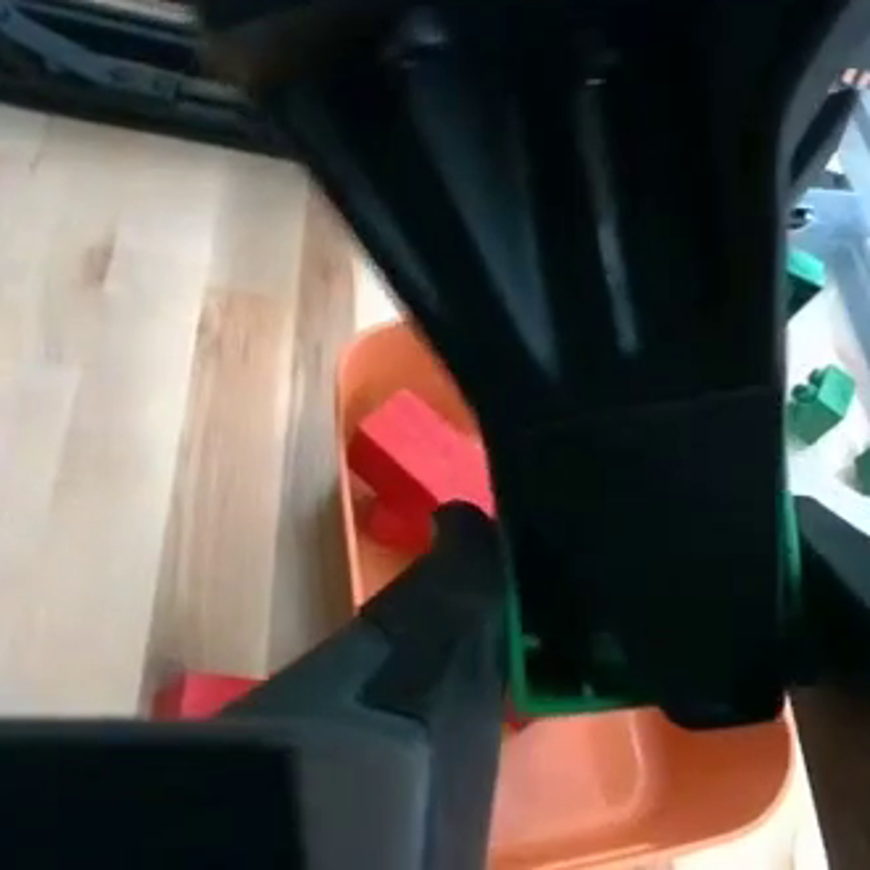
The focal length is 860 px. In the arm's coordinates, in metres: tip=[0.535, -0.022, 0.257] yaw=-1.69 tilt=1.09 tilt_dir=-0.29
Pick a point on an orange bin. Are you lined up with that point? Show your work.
Orange bin: at (631, 789)
Going straight down, the gripper lands at: (615, 544)
Gap right in the image ~ 0.114 m
Gap up in the image ~ 0.045 m (measured in the arm's xy plane; from this camera angle, the point appears below the landing spot)
Image right, in the arm's axes = (cos(yaw), sin(yaw)) = (cos(-1.69), sin(-1.69)) = (-0.119, -0.993)
Image up, in the arm's axes = (-sin(yaw), cos(yaw)) = (0.993, -0.119)
Move = gap right * image right + gap up * image up = 0.114 * (-0.119, -0.993) + 0.045 * (0.993, -0.119) = (0.031, -0.119) m
Goal = tip + move = (0.535, -0.022) + (0.031, -0.119) = (0.566, -0.141) m
Distance to move = sqrt(0.031**2 + (-0.119)**2) = 0.123 m
Lined up (within 0.02 m)? 0.123 >= 0.02, so no
